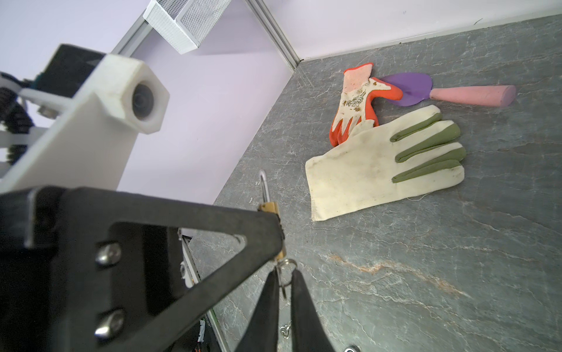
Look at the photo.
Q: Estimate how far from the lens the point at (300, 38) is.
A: 67.0 cm
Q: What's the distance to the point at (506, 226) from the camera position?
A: 22.6 cm
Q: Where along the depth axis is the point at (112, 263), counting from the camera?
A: 7.0 cm
